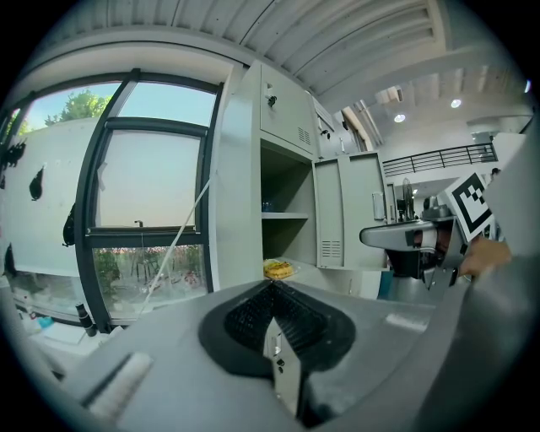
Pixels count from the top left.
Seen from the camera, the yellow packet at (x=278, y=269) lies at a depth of 38.5 cm.
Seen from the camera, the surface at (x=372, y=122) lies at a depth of 365.0 cm.
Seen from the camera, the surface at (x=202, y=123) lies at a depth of 86.2 cm.
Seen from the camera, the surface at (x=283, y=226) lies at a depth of 63.2 cm.
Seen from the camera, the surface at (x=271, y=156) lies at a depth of 42.8 cm.
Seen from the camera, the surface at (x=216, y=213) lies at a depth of 59.8 cm.
